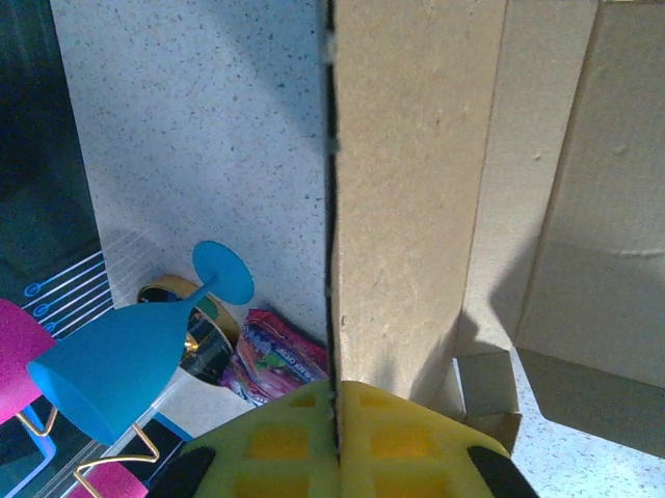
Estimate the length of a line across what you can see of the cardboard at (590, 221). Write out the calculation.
Actual size: about 19.8 cm
Edges: (590, 39), (590, 432)
Size in pixels = 432 - 39 = 393 px
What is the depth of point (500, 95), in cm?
19.5
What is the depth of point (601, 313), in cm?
22.4
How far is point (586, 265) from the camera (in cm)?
21.6
